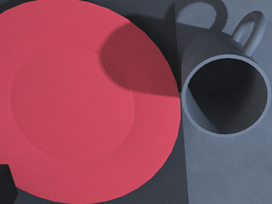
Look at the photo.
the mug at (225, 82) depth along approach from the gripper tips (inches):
9.5
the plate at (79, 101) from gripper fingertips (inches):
11.7
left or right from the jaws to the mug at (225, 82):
right
